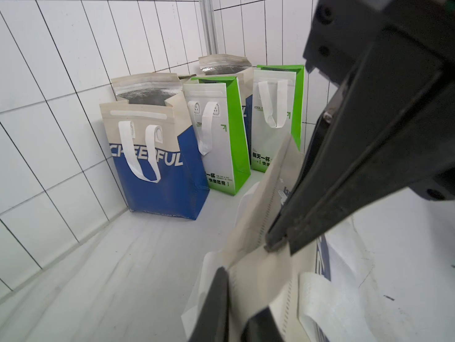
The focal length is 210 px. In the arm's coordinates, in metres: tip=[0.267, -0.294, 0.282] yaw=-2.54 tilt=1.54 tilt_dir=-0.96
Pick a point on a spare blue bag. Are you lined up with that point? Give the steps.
Spare blue bag: pixel (151, 170)
Where the gripper would land if it went straight down: below the picture
Error right in the picture ≈ -0.183 m
Error up in the picture ≈ 0.324 m
Picture right, in the arm's axes = (cos(yaw), sin(yaw)) = (cos(-2.54), sin(-2.54)) = (-0.824, -0.566)
Picture up, in the arm's axes = (-sin(yaw), cos(yaw)) = (0.566, -0.824)
Move = error right × picture right + error up × picture up = -0.183 × (-0.824, -0.566) + 0.324 × (0.566, -0.824) = (0.334, -0.163) m
Target = tip + move = (0.267, -0.294) + (0.334, -0.163) = (0.601, -0.457) m
Length of the move = √(0.334² + (-0.163)²) = 0.372 m
Lined up (within 0.02 m)? 0.372 ≥ 0.02, so no
